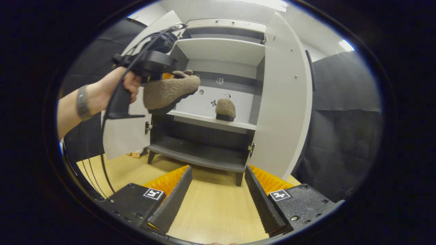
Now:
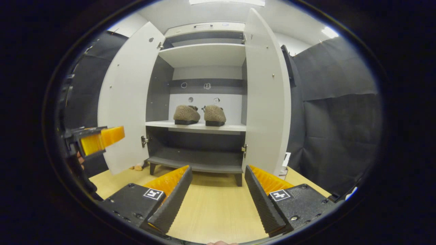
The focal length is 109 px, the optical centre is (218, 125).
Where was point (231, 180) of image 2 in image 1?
[230, 179]
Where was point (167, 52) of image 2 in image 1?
[185, 43]
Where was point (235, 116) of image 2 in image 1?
[244, 114]
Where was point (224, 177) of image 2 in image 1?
[224, 174]
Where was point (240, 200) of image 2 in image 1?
[238, 200]
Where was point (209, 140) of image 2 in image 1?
[213, 135]
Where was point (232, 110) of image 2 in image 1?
[242, 107]
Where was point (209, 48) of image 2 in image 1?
[229, 44]
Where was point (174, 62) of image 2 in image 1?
[190, 53]
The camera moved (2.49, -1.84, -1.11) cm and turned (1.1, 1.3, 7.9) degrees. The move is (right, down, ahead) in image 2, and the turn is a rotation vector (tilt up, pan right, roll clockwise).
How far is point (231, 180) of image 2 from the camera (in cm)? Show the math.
Match in image 1: (230, 179)
Lens distortion: too large to triangulate
Estimated depth ≈ 48.4 cm
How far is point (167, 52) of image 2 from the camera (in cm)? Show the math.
Match in image 1: (185, 43)
Lens distortion: too large to triangulate
Estimated depth ≈ 42.6 cm
